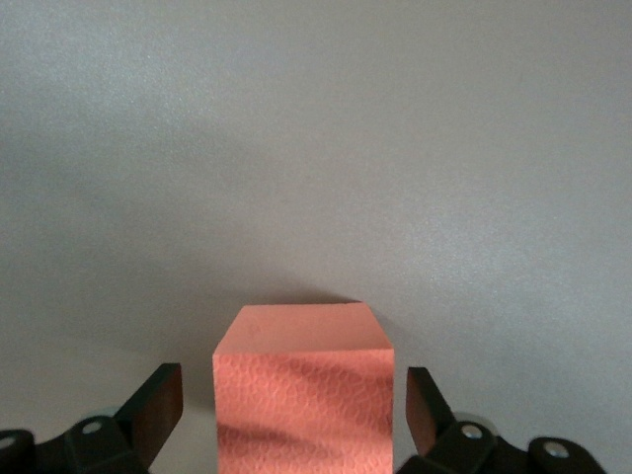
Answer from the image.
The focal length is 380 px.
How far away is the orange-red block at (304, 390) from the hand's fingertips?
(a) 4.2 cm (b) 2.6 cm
a
